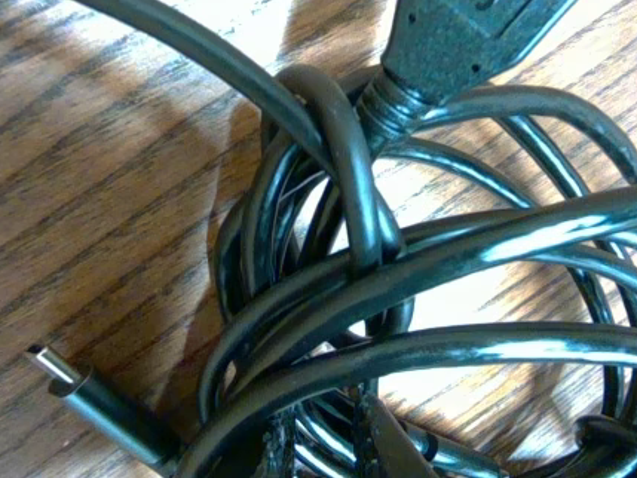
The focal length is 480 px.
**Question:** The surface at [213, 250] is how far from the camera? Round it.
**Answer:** 8 cm

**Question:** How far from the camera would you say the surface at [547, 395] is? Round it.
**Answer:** 13 cm

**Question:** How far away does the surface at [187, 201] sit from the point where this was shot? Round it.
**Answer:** 8 cm

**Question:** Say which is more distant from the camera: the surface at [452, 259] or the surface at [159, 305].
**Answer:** the surface at [159, 305]

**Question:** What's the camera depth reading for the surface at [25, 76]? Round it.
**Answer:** 7 cm

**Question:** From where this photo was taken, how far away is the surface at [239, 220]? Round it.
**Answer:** 8 cm

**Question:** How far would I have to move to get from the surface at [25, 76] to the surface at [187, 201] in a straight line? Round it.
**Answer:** 3 cm

